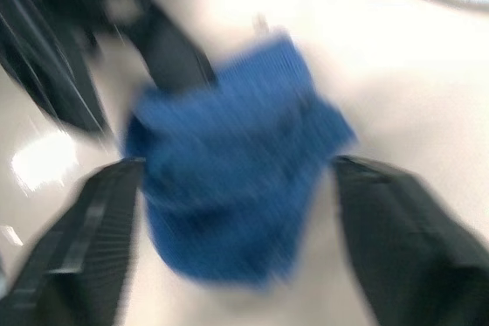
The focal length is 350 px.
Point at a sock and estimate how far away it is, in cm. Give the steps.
Position in the image: (237, 180)
Edges: (211, 83), (287, 272)
Size in the image = sqrt((287 - 211)^2 + (272 - 83)^2) = 204 px
Real size ≈ 8.7 cm
Distance = focal length * real size / size in the image = 350 * 8.7 / 204 = 14.9 cm
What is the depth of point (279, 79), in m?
0.164
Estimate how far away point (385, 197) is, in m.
0.072
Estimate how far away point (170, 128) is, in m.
0.154
